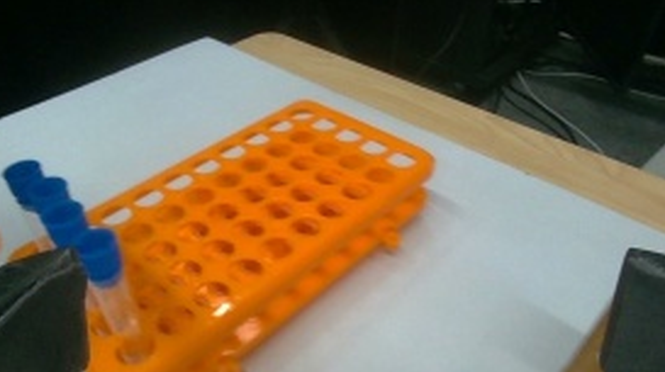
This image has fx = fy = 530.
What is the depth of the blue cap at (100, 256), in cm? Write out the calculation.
Actual size ~ 2.2 cm
Edges: (90, 230), (112, 284)
Apparent size = sqrt((112 - 90)**2 + (284 - 230)**2) = 58 px
Depth = focal length * actual size / apparent size = 530 * 2.2 / 58 = 20.1 cm
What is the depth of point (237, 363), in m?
0.270
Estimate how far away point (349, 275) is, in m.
0.334
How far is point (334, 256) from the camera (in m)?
0.315
